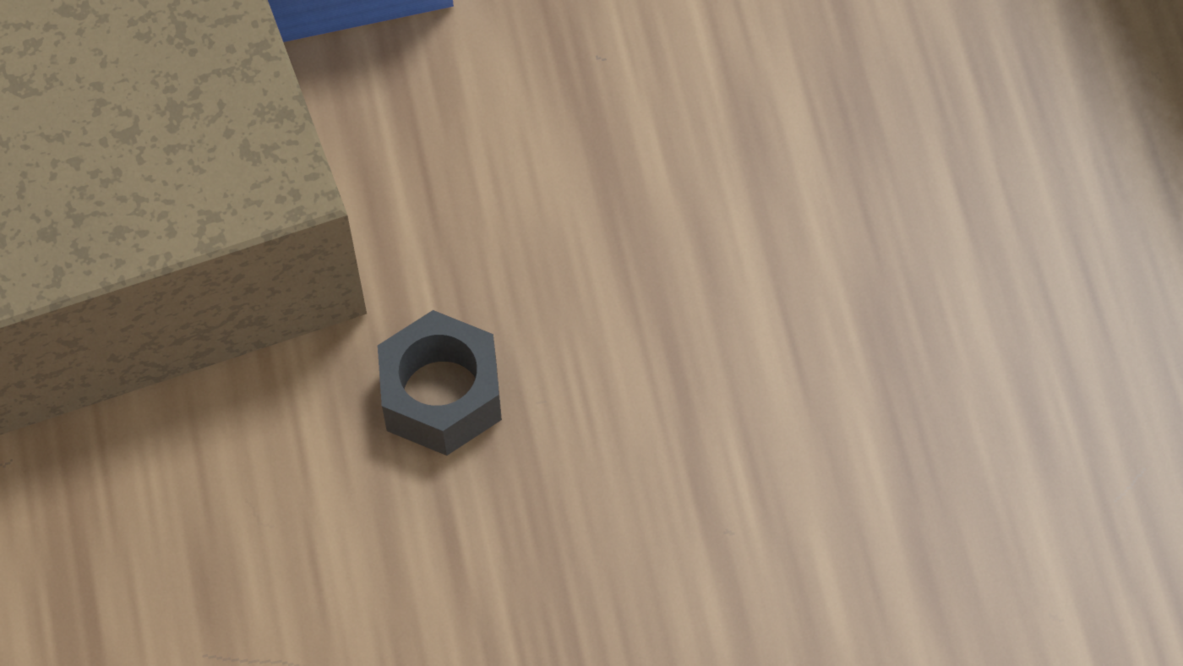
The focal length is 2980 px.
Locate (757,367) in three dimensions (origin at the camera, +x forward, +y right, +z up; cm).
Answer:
(50.0, 2.8, -0.6)

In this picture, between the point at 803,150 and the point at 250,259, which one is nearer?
the point at 250,259

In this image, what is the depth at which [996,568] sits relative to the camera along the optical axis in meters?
0.483

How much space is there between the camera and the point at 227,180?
0.476 meters

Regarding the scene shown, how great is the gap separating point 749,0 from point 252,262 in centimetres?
11.1

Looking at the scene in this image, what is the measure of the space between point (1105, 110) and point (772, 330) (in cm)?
7.3

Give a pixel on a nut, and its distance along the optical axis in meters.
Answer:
(422, 351), 0.496 meters

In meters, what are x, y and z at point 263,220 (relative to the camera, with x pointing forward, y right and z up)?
(0.472, -0.052, 0.018)

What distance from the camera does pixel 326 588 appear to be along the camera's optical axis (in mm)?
483

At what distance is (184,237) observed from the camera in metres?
0.471

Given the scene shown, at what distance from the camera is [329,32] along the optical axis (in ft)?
1.739

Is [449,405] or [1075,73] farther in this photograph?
[1075,73]

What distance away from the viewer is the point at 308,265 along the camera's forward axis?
483mm

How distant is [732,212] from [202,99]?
0.094 m

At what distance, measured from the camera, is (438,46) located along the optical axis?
0.529 metres

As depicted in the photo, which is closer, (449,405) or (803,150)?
(449,405)

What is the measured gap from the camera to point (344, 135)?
1.710 feet
